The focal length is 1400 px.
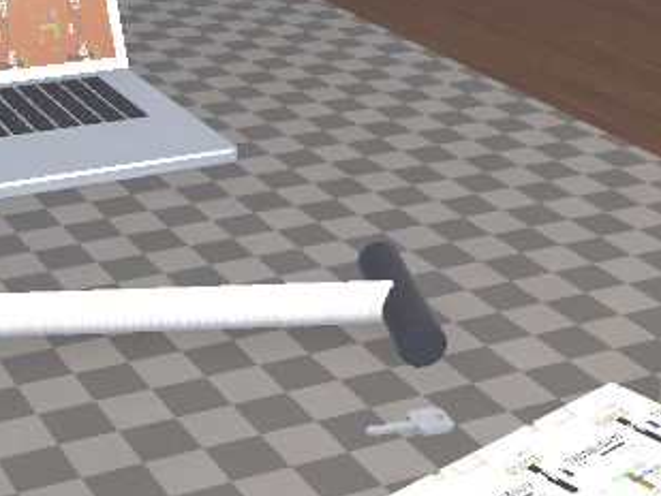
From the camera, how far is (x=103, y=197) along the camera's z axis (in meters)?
0.97

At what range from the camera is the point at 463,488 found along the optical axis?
66.9 centimetres

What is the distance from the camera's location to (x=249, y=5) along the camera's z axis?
1469 millimetres

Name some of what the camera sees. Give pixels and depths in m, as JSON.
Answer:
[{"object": "key", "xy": [418, 422], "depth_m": 0.716}]

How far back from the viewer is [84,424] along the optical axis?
0.70 meters
